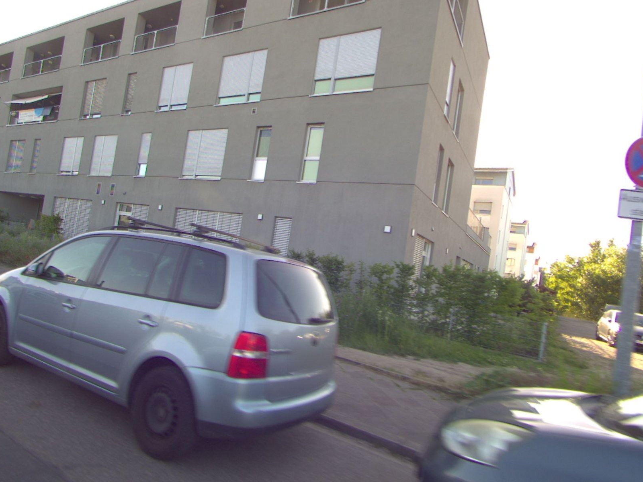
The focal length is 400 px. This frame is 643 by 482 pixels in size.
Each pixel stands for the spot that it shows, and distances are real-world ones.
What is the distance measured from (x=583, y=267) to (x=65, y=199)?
4803 centimetres

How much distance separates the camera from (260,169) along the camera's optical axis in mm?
18009

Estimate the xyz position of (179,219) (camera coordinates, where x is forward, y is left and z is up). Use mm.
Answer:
(20013, 7282, 1066)

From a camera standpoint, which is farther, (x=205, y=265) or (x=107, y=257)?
(x=107, y=257)

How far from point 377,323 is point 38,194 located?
1123 inches

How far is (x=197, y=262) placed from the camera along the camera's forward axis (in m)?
3.27

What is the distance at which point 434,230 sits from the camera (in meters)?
17.6

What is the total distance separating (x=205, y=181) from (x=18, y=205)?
22776mm

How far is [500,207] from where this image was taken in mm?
43732

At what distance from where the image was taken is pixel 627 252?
3854cm

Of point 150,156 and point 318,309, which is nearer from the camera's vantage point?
point 318,309

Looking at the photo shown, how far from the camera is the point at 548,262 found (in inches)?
1778

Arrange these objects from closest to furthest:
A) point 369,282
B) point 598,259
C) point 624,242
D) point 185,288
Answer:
point 185,288 < point 369,282 < point 624,242 < point 598,259

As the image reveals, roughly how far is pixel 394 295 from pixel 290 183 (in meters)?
7.52

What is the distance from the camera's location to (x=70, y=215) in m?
25.0

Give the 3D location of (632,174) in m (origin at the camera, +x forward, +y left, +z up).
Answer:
(4.61, -3.45, 0.70)

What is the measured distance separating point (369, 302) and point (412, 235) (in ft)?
21.3

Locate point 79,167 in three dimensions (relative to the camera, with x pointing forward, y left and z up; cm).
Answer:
(2488, 1557, 456)

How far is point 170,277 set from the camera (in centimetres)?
299

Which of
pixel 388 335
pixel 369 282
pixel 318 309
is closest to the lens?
pixel 318 309

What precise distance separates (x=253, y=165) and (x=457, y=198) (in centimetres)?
1077

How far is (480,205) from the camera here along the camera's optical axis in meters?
45.0

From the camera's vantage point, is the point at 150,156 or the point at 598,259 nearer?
the point at 150,156
